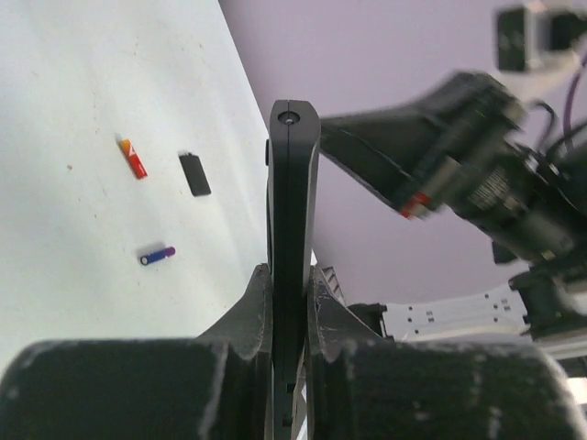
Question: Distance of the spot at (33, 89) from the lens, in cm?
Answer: roughly 30.3 centimetres

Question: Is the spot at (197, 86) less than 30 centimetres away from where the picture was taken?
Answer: no

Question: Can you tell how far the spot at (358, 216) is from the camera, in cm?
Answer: roughly 83.5 centimetres

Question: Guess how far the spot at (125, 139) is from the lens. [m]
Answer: roughly 0.383 metres

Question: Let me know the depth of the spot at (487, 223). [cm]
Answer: roughly 25.8 centimetres

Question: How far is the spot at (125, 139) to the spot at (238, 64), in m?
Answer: roughly 0.447 metres

